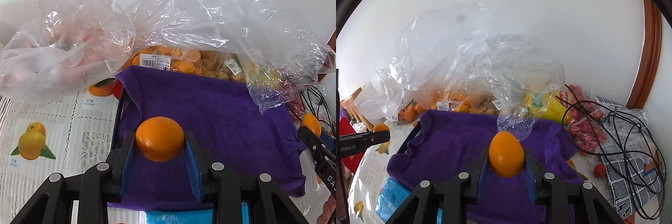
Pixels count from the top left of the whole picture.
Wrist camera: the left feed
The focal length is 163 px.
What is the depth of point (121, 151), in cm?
9.0
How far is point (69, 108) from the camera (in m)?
0.23
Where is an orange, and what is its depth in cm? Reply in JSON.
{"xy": [159, 139], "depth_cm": 10.6}
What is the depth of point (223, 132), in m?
0.25
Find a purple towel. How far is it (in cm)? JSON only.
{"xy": [215, 117], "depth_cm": 26.8}
